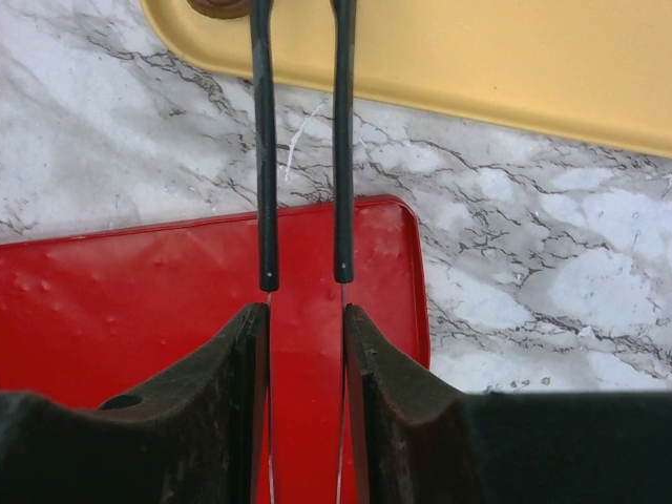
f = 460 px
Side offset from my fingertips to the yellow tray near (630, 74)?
Something like 14.8 centimeters right.
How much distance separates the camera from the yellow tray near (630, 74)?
That's 20.9 centimeters.
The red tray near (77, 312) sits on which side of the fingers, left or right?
The red tray near (77, 312)? left.
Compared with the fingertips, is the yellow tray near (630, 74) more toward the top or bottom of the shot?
The yellow tray near (630, 74) is nearer the top of the shot than the fingertips.
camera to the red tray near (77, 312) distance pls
It's 24.3 centimeters away.
